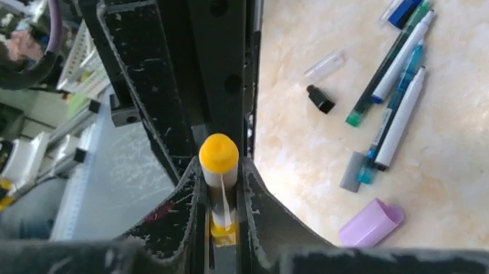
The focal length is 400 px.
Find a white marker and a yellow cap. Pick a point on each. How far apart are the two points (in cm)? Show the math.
White marker: at (396, 130), depth ~ 28.9 cm
Yellow cap: at (218, 153), depth ~ 11.3 cm
Difference across the image ~ 12.2 cm
Depth difference = 28.9 - 11.3 = 17.6 cm
Straight-line distance = sqrt(difference across the image**2 + depth difference**2) = sqrt(12.2**2 + 17.6**2) = 21.4 cm
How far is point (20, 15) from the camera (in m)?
3.015
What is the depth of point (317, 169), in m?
0.341
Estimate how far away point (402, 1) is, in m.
0.326
